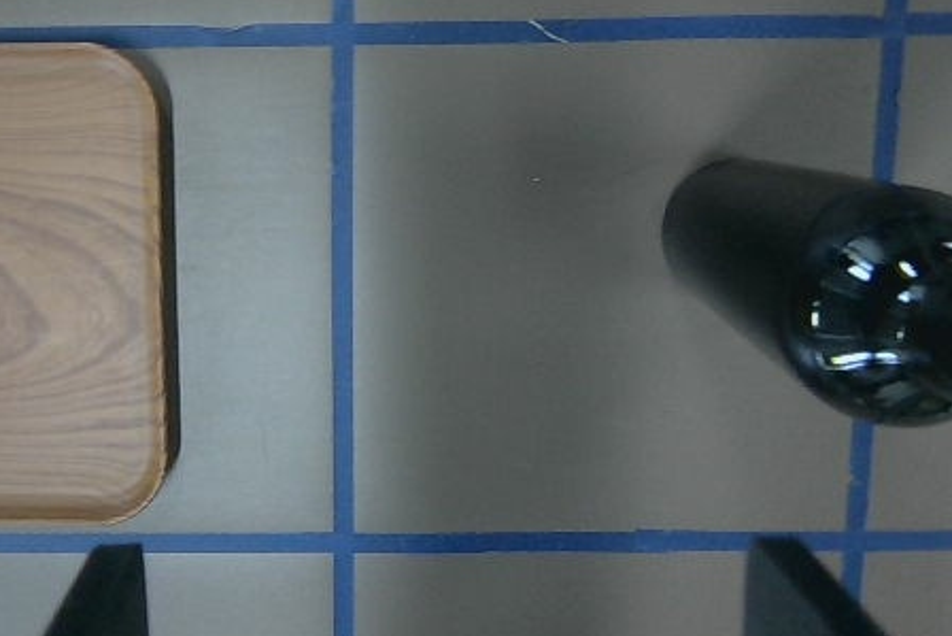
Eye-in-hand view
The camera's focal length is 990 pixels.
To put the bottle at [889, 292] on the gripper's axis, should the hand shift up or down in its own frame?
up
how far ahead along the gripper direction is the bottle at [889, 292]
4.9 inches
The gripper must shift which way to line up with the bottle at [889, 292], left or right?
right
